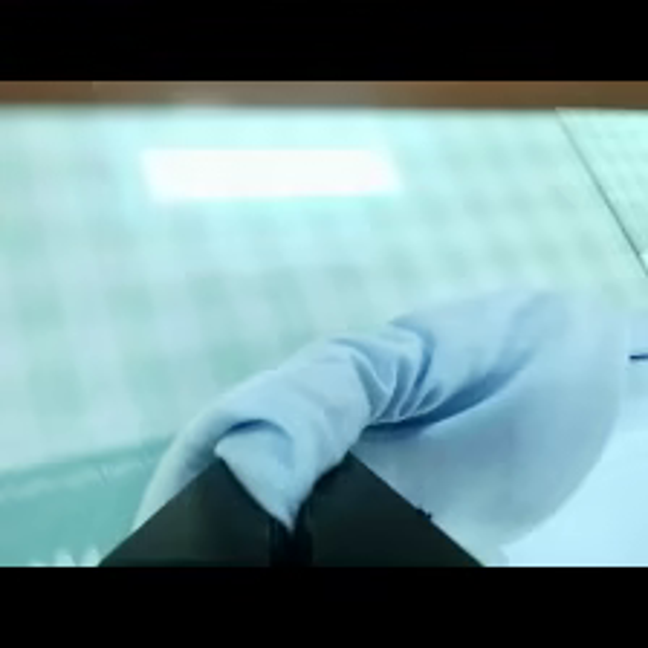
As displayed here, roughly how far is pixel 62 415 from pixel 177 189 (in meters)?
0.255

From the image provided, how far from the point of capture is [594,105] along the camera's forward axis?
101.8cm

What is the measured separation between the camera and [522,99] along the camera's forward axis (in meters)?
0.949

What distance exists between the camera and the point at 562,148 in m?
0.940

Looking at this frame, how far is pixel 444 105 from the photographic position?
880 millimetres

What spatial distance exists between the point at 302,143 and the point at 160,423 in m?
0.366

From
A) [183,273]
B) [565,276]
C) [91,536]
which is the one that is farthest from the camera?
[565,276]

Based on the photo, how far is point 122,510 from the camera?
521 mm

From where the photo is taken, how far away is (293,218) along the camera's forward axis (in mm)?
718

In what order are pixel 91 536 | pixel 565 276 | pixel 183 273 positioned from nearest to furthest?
pixel 91 536, pixel 183 273, pixel 565 276

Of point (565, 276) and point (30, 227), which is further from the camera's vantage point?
point (565, 276)

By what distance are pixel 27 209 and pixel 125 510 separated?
0.278 metres

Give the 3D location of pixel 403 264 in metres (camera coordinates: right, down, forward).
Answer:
(0.109, -0.076, 0.747)

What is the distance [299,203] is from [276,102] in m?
0.132

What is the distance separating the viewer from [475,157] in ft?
2.835

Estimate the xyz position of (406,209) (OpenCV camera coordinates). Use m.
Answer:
(0.118, -0.142, 0.785)

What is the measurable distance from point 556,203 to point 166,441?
60.1 cm

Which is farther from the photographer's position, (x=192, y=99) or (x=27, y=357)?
(x=192, y=99)

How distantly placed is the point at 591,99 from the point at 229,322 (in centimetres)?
70.6

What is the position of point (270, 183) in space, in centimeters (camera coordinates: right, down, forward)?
(-3.2, -15.8, 72.3)

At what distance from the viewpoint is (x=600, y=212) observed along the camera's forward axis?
916mm

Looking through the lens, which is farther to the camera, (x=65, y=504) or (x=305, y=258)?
(x=305, y=258)

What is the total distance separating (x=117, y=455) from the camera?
53.9 centimetres
